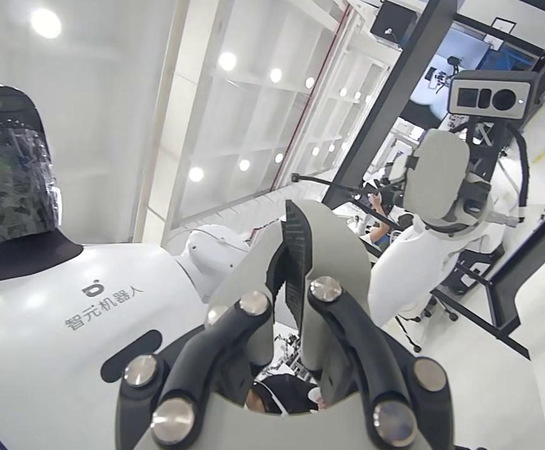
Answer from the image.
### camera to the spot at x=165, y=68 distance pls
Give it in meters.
Roughly 2.75 metres.

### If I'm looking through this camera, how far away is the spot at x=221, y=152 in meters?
Roughly 3.96 metres.

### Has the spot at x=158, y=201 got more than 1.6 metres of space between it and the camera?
Yes.

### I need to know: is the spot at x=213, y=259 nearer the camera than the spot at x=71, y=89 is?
Yes.

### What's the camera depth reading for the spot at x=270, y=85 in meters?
Roughly 3.89 metres.

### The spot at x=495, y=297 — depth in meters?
Roughly 0.85 metres.

